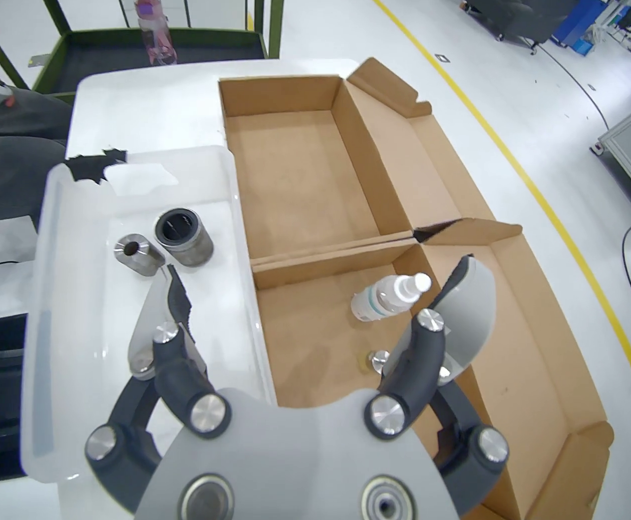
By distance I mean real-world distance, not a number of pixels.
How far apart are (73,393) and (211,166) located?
0.286 meters

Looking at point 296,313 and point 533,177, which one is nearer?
point 296,313

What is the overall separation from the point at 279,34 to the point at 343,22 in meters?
1.951

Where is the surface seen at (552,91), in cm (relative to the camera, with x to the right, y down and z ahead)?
(242.1, -170.5, 216.7)

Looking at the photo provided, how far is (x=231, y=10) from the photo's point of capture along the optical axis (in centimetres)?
135.2

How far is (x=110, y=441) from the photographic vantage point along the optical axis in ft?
0.207

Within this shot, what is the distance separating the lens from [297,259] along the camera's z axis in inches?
10.88

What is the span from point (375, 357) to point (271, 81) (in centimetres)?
45.8

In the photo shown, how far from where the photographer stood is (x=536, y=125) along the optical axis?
5.879 feet

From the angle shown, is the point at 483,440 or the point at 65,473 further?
the point at 65,473

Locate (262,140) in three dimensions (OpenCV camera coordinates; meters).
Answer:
(-0.096, -0.212, 0.410)

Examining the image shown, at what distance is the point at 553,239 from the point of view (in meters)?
1.332

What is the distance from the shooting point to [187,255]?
28.2 centimetres

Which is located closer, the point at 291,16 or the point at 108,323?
the point at 108,323

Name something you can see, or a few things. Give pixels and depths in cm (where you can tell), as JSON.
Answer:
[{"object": "dark ring-shaped bushing", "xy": [183, 239]}, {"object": "small white bottle", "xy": [389, 297], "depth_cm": 23.7}, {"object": "clear plastic tray", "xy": [42, 316]}, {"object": "black scrap", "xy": [93, 165], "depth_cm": 24.6}]

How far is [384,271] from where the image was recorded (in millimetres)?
363

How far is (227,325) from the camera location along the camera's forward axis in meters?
0.305

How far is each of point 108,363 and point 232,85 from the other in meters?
0.435
